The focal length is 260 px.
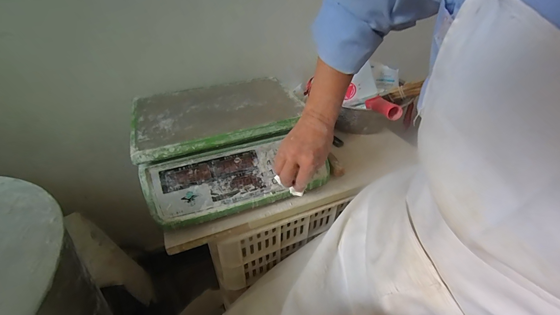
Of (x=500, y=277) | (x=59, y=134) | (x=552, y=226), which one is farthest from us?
(x=59, y=134)

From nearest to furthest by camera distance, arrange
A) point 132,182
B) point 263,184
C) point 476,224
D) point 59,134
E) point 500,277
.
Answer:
1. point 476,224
2. point 500,277
3. point 263,184
4. point 59,134
5. point 132,182

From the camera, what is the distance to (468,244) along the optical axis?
0.584 feet

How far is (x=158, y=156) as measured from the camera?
40.3 cm

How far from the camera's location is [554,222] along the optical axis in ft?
0.403

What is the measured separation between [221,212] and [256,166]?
9.6cm

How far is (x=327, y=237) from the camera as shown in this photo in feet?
1.394

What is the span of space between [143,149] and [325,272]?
341mm

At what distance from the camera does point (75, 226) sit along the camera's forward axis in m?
0.601

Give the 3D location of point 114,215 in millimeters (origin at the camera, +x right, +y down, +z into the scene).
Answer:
(-485, 169, 765)

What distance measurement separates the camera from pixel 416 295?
26.3cm

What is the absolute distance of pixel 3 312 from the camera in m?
0.191

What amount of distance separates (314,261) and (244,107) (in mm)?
313

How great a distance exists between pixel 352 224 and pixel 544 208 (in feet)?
1.038

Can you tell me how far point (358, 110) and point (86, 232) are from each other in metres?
0.675

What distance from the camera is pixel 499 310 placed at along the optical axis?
209mm

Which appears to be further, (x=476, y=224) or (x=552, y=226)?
(x=476, y=224)

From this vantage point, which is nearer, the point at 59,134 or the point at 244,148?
the point at 244,148

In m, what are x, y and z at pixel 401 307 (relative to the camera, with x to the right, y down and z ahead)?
(0.130, 0.161, 0.281)

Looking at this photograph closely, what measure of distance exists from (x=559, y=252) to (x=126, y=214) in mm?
903

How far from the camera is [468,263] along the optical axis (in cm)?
21.2

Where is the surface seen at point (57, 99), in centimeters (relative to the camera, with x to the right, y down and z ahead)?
(-46.0, -12.1, 54.1)
